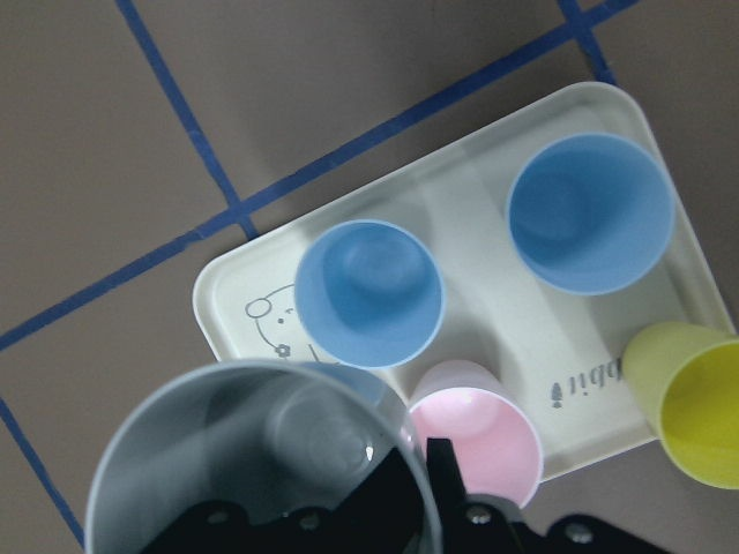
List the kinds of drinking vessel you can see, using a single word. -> Cups
Is it the grey cup at (232,463) or point (25,508) that's closer to the camera? Tell me briefly. -> Pretty sure it's the grey cup at (232,463).
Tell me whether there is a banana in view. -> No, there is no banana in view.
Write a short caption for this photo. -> Colourful cups on a tray
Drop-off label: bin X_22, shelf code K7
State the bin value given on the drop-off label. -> X_22
